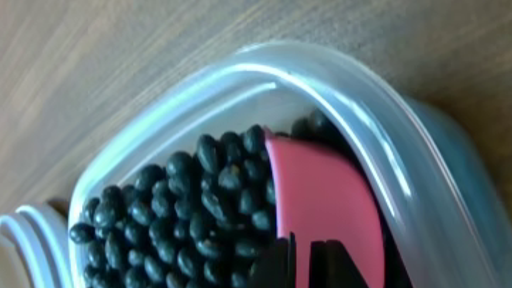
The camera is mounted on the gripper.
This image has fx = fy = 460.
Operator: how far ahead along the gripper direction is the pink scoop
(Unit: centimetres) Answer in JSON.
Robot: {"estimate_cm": 1.9}
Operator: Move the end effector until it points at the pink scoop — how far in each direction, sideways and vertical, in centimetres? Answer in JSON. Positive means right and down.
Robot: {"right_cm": 0.4, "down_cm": 0.0}
